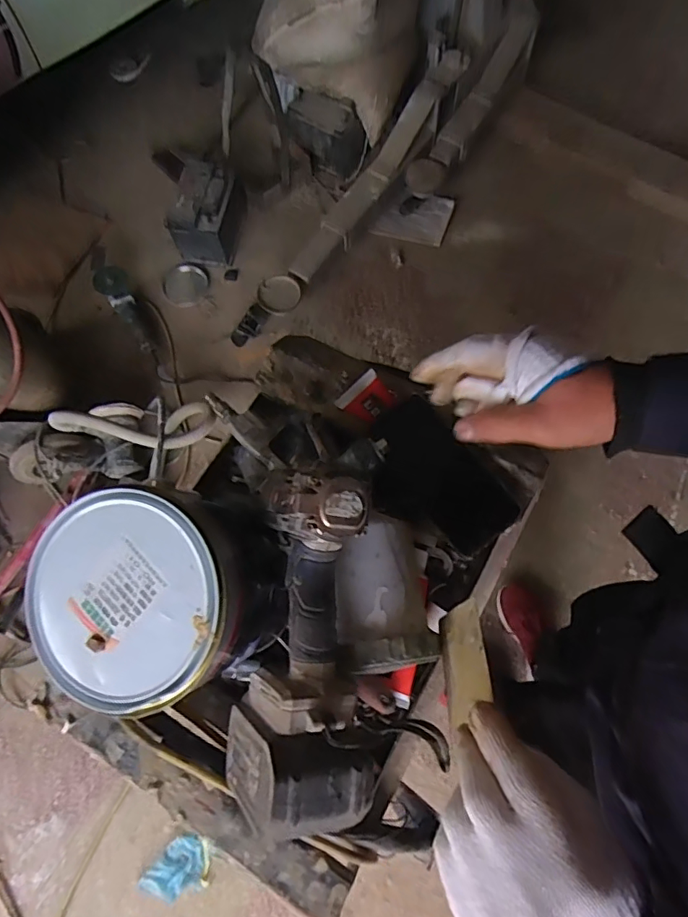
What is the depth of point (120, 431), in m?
1.32
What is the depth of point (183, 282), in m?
1.68
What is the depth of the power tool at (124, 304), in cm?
160.3
